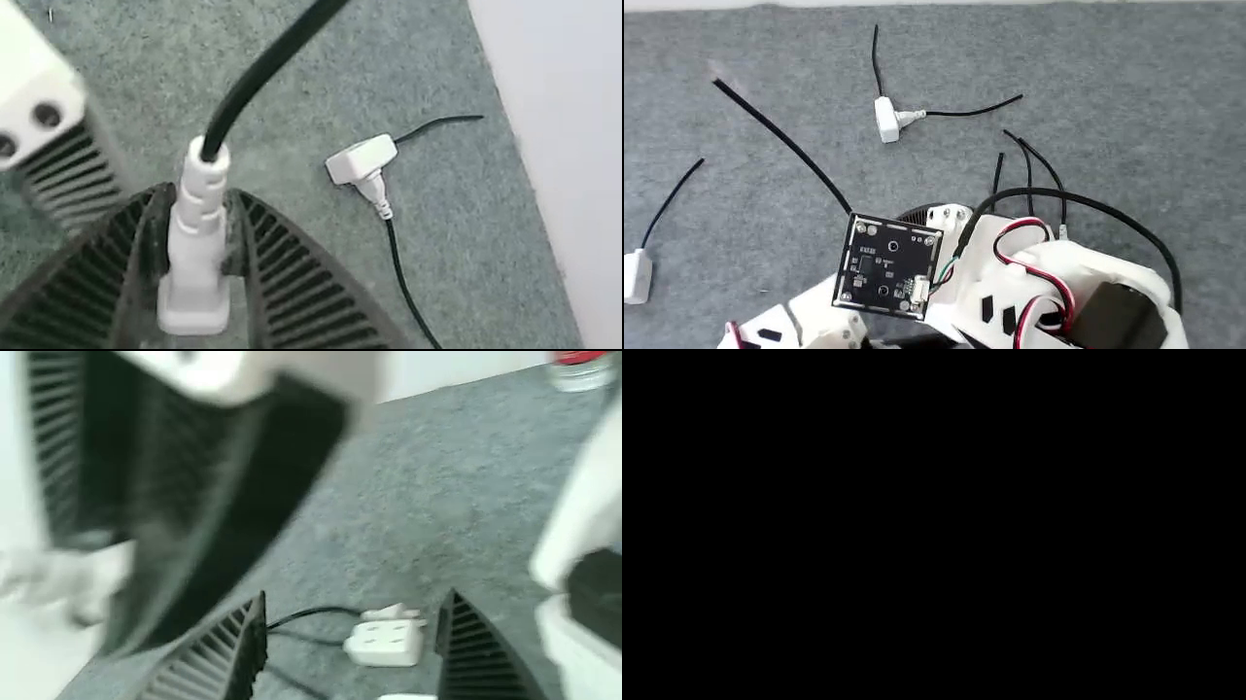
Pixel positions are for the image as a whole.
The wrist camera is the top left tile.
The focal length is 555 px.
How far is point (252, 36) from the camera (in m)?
0.418
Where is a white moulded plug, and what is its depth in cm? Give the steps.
Pixel: (194, 291)
Opposite edges: (168, 234), (226, 234)
Size in the image = 226 - 168 = 58 px
Real size: about 1.1 cm
Depth = focal length * real size / size in the image = 555 * 1.1 / 58 = 10.5 cm
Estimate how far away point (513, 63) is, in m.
0.510
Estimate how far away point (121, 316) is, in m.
0.086
